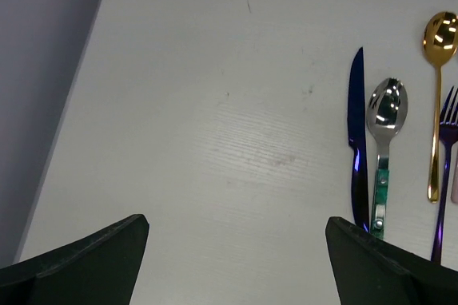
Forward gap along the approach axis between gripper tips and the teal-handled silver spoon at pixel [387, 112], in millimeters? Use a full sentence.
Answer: The teal-handled silver spoon at pixel [387, 112] lies ahead of the gripper tips, along the gripper axis, by 185 mm.
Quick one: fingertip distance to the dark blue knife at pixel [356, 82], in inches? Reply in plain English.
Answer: Straight-line range from the fingertips to the dark blue knife at pixel [356, 82]: 10.8 in.
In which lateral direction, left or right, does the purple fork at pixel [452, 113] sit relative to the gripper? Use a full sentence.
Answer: To grasp the purple fork at pixel [452, 113], the jaws have to slide right.
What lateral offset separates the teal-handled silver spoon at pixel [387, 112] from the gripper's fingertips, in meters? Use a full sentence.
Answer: The TCP must translate sideways to align with the teal-handled silver spoon at pixel [387, 112], by 0.150 m right.
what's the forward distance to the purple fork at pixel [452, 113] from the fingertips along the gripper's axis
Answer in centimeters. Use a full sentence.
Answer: The forward offset of the purple fork at pixel [452, 113] from the gripper's fingertips along the gripper's axis is 19.4 cm.
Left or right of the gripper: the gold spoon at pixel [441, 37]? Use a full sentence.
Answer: Compared with the jaws, the gold spoon at pixel [441, 37] is off to the right.
